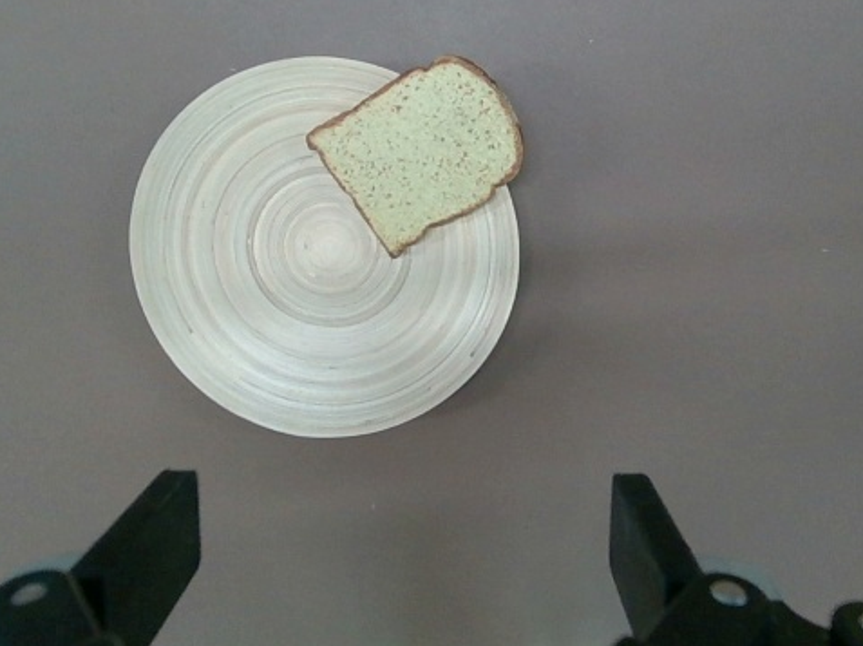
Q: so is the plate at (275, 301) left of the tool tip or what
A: Yes
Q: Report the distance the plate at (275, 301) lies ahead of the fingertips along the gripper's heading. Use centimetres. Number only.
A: 40.8
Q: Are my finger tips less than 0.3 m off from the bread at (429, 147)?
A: No
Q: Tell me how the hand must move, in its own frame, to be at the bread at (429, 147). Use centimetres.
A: 0.7 left; 8.7 up; 35.2 forward
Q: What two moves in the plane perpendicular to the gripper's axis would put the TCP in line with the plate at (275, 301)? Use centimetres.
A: 13.5 left; 3.7 down
